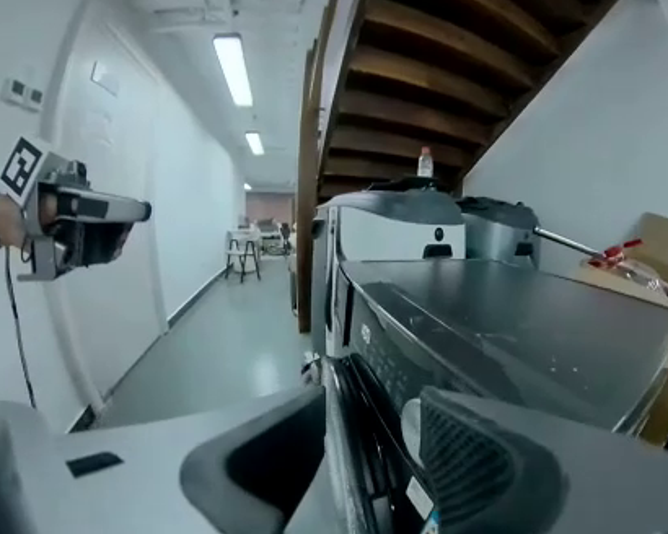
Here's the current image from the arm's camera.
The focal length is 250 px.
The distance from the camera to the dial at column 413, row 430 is 7 inches.
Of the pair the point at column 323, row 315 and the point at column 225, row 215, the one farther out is the point at column 225, row 215.
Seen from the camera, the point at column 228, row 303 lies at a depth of 106 inches.
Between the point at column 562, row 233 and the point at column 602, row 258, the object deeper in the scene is the point at column 562, row 233.
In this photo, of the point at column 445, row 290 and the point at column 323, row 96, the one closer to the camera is the point at column 445, row 290.
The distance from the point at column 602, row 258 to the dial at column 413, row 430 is 34 inches.
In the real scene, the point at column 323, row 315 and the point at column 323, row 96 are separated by 62 inches, point to point.
